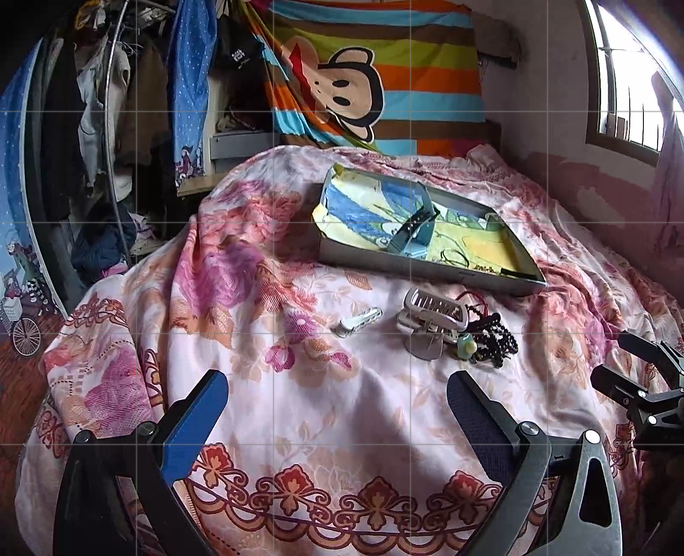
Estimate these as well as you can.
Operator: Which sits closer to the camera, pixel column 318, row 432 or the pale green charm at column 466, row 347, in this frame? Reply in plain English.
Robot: It looks like pixel column 318, row 432 is nearer.
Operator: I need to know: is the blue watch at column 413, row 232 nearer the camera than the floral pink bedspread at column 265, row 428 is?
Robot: no
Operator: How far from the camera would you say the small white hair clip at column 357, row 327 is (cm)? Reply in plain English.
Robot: About 23.4 cm.
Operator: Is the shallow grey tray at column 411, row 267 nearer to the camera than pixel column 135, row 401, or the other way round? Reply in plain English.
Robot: Pixel column 135, row 401 is nearer.
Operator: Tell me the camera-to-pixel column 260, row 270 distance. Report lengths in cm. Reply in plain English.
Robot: Its depth is about 24.7 cm.
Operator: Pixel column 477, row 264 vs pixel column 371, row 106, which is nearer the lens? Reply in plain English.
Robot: I'd say pixel column 477, row 264.
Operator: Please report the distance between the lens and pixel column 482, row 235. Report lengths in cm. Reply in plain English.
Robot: Looks like 42.9 cm.
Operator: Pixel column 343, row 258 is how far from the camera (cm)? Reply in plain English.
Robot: The camera is 29.2 cm from pixel column 343, row 258.
